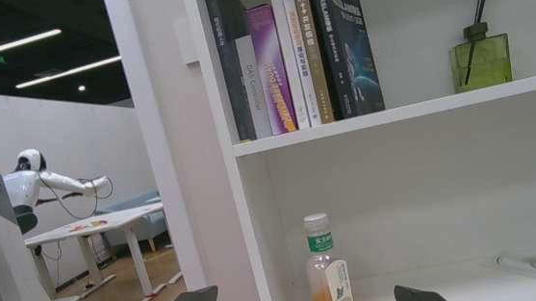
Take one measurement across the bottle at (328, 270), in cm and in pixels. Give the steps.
Real span: about 6.6 cm
Edges: (307, 275), (346, 266)
Span in pixels = sqrt((346 - 307)^2 + (275 - 266)^2) = 40 px
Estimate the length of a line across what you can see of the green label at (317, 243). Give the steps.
Real span: about 3.8 cm
Edges: (308, 246), (332, 240)
Span in pixels = sqrt((332 - 308)^2 + (246 - 240)^2) = 25 px
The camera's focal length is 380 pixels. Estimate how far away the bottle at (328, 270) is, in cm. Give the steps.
Depth = focal length * real span / span in pixels = 380 * 6.6 / 40 = 62.7 cm
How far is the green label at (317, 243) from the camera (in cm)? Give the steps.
Depth = focal length * real span / span in pixels = 380 * 3.8 / 25 = 57.8 cm
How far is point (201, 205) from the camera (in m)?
0.833
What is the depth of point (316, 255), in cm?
61.3
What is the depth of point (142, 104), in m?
0.798
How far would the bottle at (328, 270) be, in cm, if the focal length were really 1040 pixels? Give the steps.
Depth = focal length * real span / span in pixels = 1040 * 6.6 / 40 = 171.6 cm
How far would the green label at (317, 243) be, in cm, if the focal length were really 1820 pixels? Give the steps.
Depth = focal length * real span / span in pixels = 1820 * 3.8 / 25 = 276.6 cm
